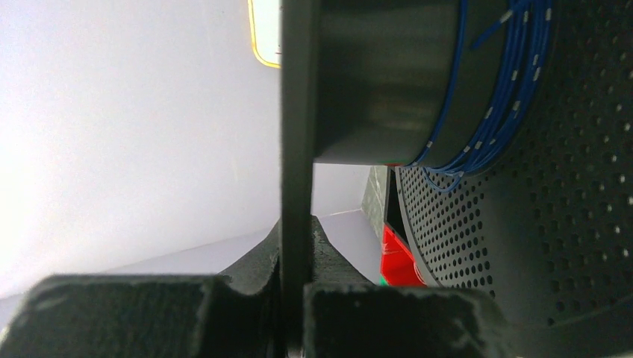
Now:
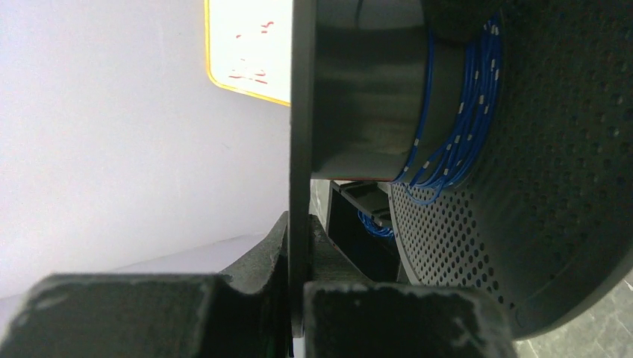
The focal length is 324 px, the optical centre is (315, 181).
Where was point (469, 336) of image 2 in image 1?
on the gripper
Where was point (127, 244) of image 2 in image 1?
[191, 227]
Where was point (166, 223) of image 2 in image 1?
[225, 207]
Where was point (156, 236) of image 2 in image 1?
[217, 219]
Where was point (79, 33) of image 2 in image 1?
[129, 21]
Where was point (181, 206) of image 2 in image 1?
[239, 191]
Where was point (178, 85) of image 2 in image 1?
[226, 67]
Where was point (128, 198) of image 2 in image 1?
[189, 183]
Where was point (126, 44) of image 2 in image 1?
[172, 28]
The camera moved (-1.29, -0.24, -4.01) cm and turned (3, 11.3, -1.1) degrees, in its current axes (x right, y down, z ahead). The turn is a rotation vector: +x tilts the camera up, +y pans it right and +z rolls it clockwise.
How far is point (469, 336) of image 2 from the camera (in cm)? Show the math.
Match in image 1: it moves with the camera, so can't triangulate
Estimated depth ≈ 3.1 cm
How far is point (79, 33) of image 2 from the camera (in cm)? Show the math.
Match in image 1: (129, 21)
Lens distortion: small
Corrected for the turn = (129, 21) rotated by (-3, -11.3, 1.1) degrees = (42, 15)
Parallax in x = 42 - 79 = -37 px
Pixels from centre = 42 - 315 = -273 px
Depth = (focal length · move right - pixels from centre · move ahead) / parallax = (324 · (-1.29) - (-273) · (-4.01)) / (-37) = (-417.96 - 1094.73) / (-37) = -1512.69 / (-37) = 40.9 cm
